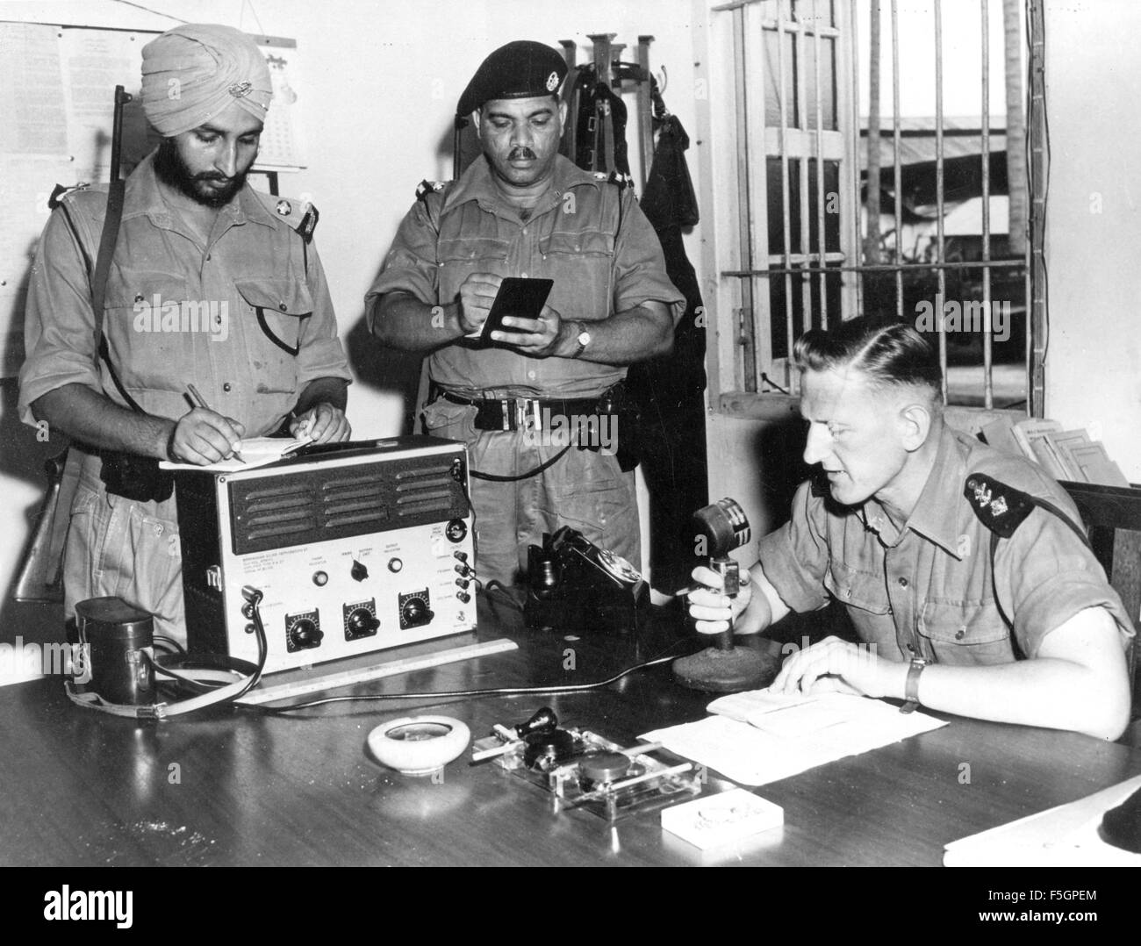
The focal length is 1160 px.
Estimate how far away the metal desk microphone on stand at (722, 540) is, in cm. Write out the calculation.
Edge pixels: (736, 501), (707, 693)
True size ≈ 30.4 cm
Apparent size = sqrt((736 - 707)^2 + (693 - 501)^2) = 194 px
Distance = focal length * true size / apparent size = 1160 * 30.4 / 194 = 181.8 cm
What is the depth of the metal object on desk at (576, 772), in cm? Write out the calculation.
Edge pixels: (493, 726), (698, 795)
True size ≈ 26.5 cm
Apparent size = sqrt((698 - 493)^2 + (795 - 726)^2) = 216 px
Distance = focal length * true size / apparent size = 1160 * 26.5 / 216 = 142.3 cm
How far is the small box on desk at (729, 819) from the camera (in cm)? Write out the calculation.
Edge pixels: (671, 835), (776, 805)
True size ≈ 12.2 cm
Apparent size = sqrt((776 - 671)^2 + (835 - 805)^2) = 109 px
Distance = focal length * true size / apparent size = 1160 * 12.2 / 109 = 129.8 cm
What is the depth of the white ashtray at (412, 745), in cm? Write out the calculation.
Edge pixels: (365, 744), (469, 744)
True size ≈ 13.1 cm
Apparent size = 469 - 365 = 104 px
Distance = focal length * true size / apparent size = 1160 * 13.1 / 104 = 146.1 cm
